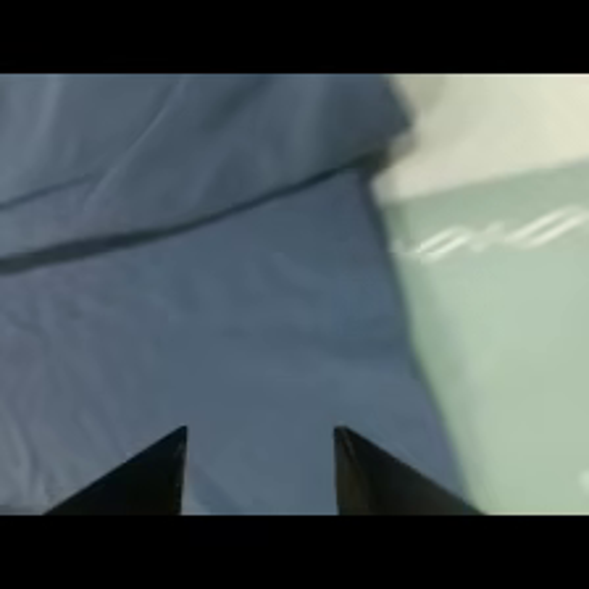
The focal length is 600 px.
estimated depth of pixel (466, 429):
0.237 m
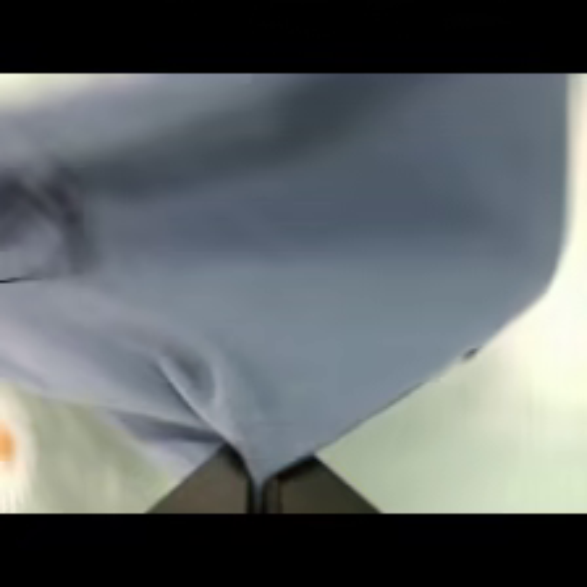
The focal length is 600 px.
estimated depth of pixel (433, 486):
0.379 m
